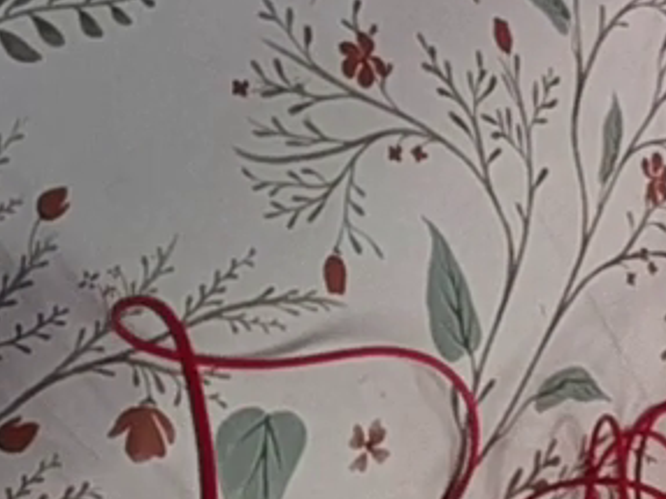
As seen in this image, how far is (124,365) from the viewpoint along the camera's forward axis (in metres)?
0.145

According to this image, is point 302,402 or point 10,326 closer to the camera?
point 10,326

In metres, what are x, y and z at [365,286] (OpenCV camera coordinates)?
(0.007, 0.008, 0.173)

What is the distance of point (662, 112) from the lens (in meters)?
0.235

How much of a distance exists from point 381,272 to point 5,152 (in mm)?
84

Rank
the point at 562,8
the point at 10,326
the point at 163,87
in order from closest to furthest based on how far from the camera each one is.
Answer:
the point at 10,326
the point at 163,87
the point at 562,8

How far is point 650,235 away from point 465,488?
9.6cm

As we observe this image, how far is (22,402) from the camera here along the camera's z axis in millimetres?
135

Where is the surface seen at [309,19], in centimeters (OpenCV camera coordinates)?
(-0.5, -5.3, 17.6)

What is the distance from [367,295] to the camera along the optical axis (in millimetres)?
173

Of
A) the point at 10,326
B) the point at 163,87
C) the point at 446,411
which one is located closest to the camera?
the point at 10,326

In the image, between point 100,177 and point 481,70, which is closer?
point 100,177

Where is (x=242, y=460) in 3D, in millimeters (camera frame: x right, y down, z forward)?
(-17, 42, 154)

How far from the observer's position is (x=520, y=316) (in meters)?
0.194

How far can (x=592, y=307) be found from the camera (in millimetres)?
207

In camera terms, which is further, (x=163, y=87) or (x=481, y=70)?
(x=481, y=70)

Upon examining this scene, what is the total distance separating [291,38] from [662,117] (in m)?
0.130

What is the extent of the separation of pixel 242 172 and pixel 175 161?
15mm

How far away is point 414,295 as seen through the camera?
0.179 metres

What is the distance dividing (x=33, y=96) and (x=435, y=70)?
0.321ft

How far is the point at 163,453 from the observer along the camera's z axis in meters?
0.147

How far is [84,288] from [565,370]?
0.122m

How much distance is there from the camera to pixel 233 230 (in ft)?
0.525
